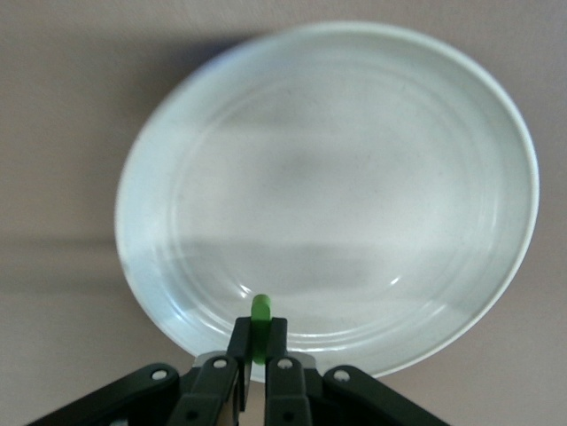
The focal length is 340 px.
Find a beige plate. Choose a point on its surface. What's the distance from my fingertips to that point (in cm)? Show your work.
Where the fingertips would meet: pixel (263, 339), depth ≈ 16.4 cm
Beige plate: pixel (354, 177), depth ≈ 16.9 cm
Ahead = object depth - fingertip depth = 16.9 - 16.4 = 0.5 cm
Right of the fingertips ≈ 4.5 cm
Down from the fingertips ≈ -7.8 cm
Total distance = √(ahead² + right² + down²) = √(0.5² + 4.5² + (-7.8)²) = 9.0 cm
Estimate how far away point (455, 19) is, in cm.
14.2
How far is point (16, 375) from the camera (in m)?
0.230
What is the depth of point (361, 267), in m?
0.195
